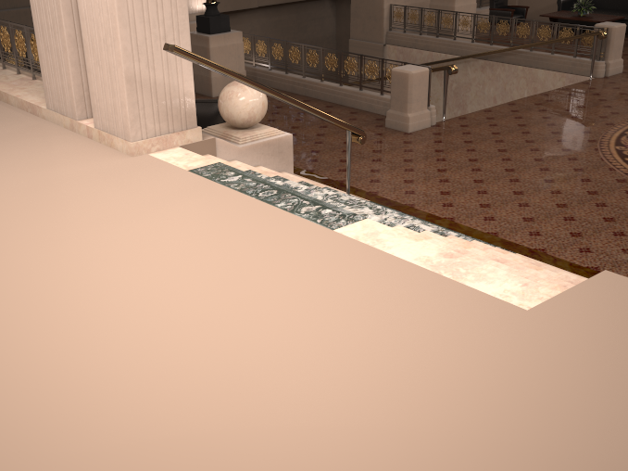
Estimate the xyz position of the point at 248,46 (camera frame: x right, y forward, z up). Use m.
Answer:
(-1.14, 14.38, 3.26)

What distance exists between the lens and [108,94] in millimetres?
7258

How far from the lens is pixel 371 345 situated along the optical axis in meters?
4.14

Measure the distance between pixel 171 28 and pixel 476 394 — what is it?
4678 millimetres

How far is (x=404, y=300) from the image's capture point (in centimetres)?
459

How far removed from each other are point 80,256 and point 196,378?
1.75 metres

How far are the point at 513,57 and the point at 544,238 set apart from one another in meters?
8.27

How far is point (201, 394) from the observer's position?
3.74 meters

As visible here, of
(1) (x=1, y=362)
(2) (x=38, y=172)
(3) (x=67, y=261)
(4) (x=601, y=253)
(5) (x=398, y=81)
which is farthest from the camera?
(5) (x=398, y=81)

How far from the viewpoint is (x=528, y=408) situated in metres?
3.62

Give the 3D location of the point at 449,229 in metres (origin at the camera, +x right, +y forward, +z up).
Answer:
(1.26, 7.70, 0.05)

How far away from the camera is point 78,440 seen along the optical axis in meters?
3.42

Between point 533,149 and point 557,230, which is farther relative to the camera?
point 533,149

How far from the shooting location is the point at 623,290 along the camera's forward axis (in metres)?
4.68

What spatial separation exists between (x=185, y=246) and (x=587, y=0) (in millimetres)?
14496

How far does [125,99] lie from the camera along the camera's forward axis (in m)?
7.05

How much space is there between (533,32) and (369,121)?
4813 millimetres

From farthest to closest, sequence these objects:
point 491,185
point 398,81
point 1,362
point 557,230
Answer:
point 398,81 > point 491,185 > point 557,230 > point 1,362

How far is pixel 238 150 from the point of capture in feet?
26.1

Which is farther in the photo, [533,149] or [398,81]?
[398,81]

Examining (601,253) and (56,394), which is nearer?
(56,394)

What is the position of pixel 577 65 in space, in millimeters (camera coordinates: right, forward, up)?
(4488, 14387, 2882)

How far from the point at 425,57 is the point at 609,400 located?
13.9 m
